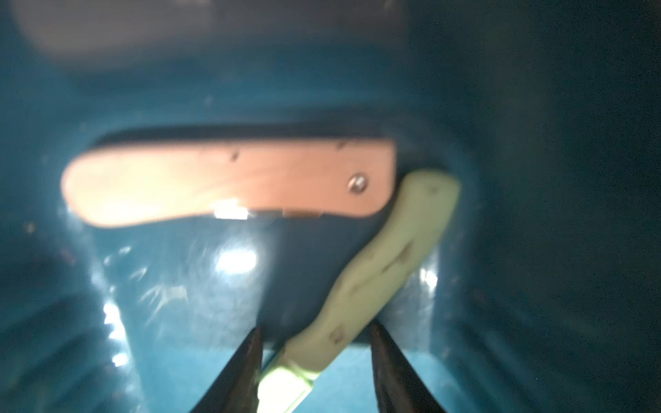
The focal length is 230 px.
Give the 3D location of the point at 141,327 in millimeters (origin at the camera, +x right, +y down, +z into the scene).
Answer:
(-75, 47, 97)

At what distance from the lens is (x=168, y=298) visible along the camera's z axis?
9.2 centimetres

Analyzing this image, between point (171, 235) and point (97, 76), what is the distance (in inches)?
1.93

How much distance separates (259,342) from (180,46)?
93mm

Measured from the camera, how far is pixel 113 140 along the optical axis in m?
0.070

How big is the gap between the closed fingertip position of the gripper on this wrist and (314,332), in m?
0.011

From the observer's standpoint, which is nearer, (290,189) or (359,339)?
(290,189)

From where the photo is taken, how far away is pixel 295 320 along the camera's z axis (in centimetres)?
9.5

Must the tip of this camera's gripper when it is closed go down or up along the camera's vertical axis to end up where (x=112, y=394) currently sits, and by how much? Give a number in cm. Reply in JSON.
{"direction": "down", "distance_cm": 2.6}

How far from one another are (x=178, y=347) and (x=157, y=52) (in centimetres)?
10.4

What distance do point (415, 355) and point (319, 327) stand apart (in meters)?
0.045

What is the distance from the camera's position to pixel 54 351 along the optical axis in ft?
0.268

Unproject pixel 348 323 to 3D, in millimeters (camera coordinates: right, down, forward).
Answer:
(10, 39, 84)

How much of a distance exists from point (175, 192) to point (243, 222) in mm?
23

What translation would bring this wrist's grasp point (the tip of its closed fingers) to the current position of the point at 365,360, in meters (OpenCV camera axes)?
(0.018, 0.010, 0.003)

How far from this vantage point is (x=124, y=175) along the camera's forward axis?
6.8 centimetres

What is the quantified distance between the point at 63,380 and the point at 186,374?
1.59 inches

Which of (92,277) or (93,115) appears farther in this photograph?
(92,277)

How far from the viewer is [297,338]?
0.296ft

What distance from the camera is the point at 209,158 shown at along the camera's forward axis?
6.8cm

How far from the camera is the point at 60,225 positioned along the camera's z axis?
8.1 centimetres

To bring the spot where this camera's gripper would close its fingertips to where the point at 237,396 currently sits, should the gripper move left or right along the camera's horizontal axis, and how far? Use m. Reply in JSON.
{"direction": "left", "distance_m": 0.025}

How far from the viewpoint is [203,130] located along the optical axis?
2.78 inches

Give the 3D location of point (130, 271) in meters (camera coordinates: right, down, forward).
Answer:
(-0.073, 0.023, 0.089)
